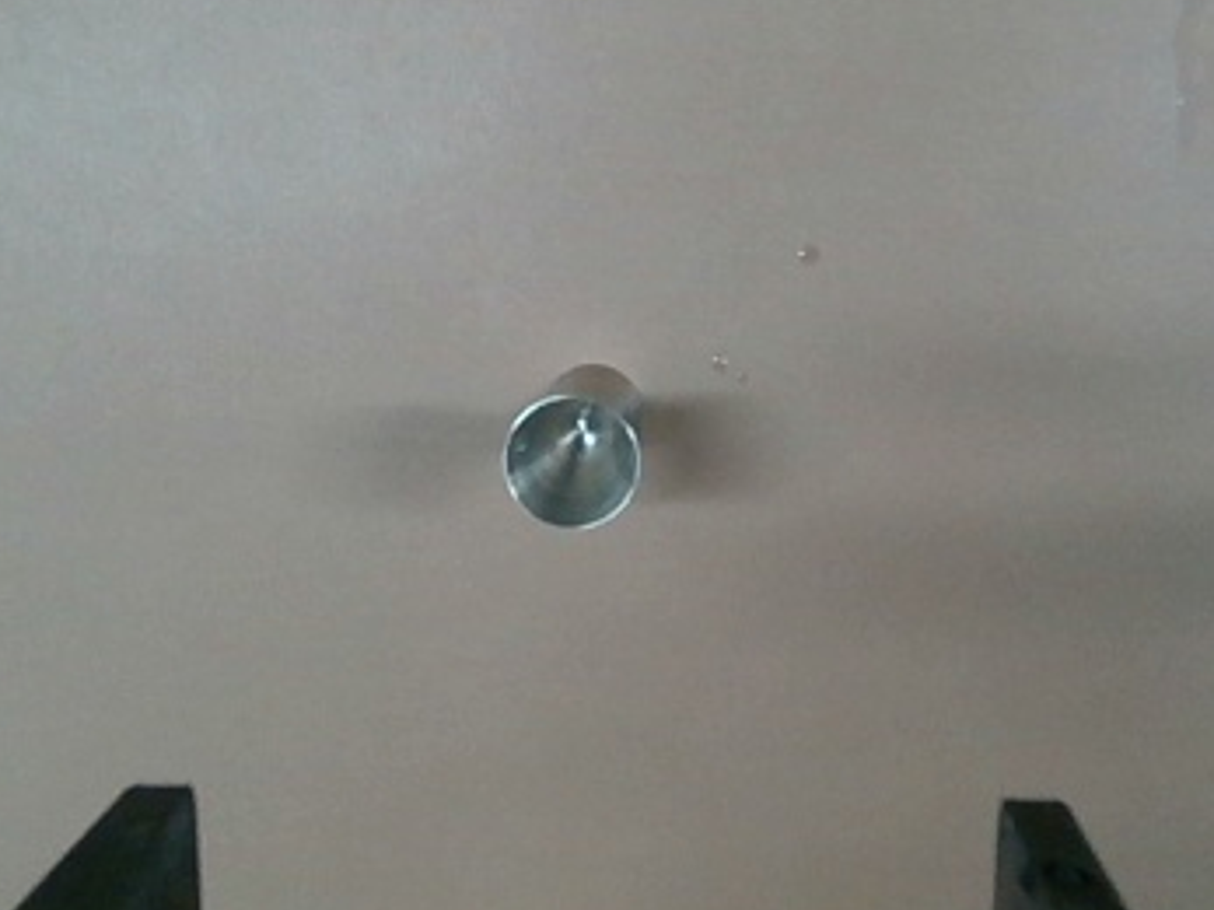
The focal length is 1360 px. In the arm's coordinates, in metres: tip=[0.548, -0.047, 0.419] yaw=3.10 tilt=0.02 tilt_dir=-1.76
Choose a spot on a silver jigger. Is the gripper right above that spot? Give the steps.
Silver jigger: pixel (572, 460)
Going straight down, the gripper lands at: (658, 428)
Gap right in the image ~ -0.031 m
Gap up in the image ~ -0.001 m
Image right, in the arm's axes = (cos(yaw), sin(yaw)) = (cos(3.10), sin(3.10)) = (-0.999, 0.042)
Image up, in the arm's axes = (-sin(yaw), cos(yaw)) = (-0.042, -0.999)
Move = gap right * image right + gap up * image up = -0.031 * (-0.999, 0.042) + (-0.001) * (-0.042, -0.999) = (0.031, 0.000) m
New position = tip + move = (0.548, -0.047) + (0.031, 0.000) = (0.579, -0.047) m
Length of the move = sqrt(0.031**2 + 0.000**2) = 0.031 m
Lined up (within 0.02 m)? 0.031 >= 0.02, so no
